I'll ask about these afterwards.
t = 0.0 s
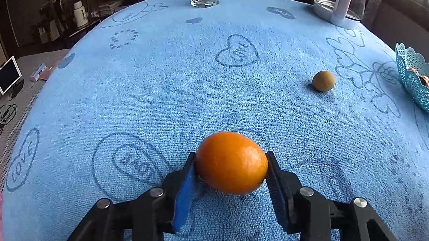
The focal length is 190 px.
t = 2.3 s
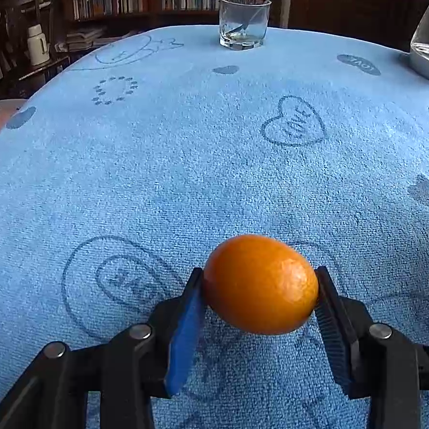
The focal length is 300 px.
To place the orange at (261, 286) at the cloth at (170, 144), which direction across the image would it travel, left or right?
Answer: Left.
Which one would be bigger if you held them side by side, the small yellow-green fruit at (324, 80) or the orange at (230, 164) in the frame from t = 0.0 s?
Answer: The orange.
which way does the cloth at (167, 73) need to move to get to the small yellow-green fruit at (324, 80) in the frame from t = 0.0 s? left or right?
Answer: Right.
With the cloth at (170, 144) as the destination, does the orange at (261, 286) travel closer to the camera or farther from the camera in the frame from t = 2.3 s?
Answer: Farther.
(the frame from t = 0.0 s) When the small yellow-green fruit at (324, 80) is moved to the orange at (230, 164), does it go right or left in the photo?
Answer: Left.
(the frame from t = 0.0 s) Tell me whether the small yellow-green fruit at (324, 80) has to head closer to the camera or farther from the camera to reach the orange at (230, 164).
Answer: Closer.
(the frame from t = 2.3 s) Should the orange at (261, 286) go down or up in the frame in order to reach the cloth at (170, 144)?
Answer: Up.
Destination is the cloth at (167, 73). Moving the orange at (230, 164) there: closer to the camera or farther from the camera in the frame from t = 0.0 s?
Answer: Farther.
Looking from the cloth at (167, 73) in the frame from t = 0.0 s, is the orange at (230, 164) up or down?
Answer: Down.
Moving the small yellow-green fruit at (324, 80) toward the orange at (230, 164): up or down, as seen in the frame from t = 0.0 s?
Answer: Down.
